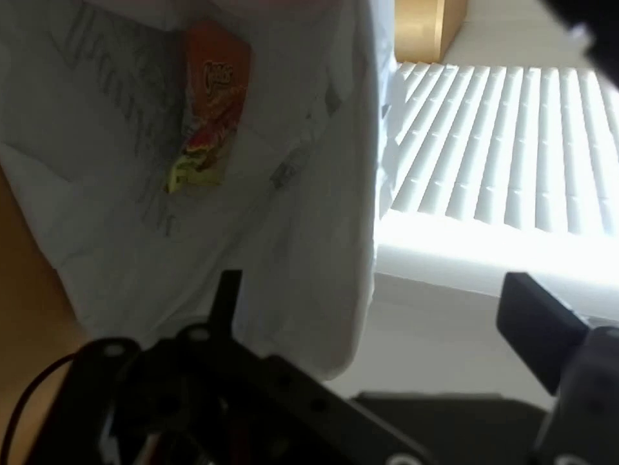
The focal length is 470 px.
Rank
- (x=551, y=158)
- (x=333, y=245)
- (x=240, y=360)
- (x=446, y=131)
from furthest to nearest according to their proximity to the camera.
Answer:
(x=446, y=131) > (x=551, y=158) > (x=333, y=245) > (x=240, y=360)

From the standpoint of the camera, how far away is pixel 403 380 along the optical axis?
0.64 metres

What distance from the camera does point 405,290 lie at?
2.217ft

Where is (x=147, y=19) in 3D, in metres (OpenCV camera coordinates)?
(-0.103, -0.136, 0.296)

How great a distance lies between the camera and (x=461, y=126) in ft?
3.49

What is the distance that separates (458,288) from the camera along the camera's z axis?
649 millimetres

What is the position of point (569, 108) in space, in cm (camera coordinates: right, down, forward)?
(58.2, -27.7, 110.0)

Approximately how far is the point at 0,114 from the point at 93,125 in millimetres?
62

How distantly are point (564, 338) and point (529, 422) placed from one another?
4.7 cm

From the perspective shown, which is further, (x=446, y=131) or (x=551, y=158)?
(x=446, y=131)

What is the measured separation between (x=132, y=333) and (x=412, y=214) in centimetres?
55.1

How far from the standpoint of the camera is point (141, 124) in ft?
1.09

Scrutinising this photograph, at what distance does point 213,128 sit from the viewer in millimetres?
345

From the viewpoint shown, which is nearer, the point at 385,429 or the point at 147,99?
the point at 385,429

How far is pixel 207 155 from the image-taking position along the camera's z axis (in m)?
0.34

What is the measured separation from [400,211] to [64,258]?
59.0cm

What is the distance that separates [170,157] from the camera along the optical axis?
1.206 feet
